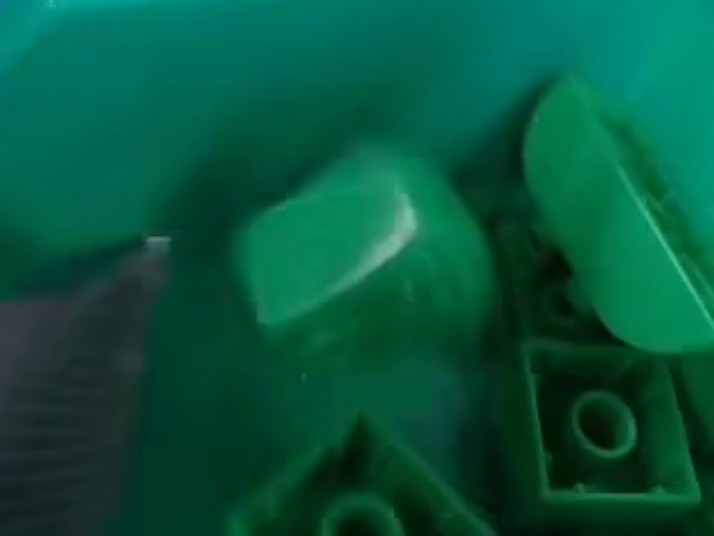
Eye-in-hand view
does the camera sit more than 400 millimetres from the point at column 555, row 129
No.

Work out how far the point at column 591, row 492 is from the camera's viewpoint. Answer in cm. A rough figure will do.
It's about 16 centimetres away.

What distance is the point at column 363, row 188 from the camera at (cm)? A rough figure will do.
Maybe 16 centimetres.

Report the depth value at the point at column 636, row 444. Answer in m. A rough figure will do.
0.17 metres.

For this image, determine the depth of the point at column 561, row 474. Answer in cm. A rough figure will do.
Somewhere near 17 centimetres.

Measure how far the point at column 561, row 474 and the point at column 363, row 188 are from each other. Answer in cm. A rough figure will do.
About 7 centimetres apart.

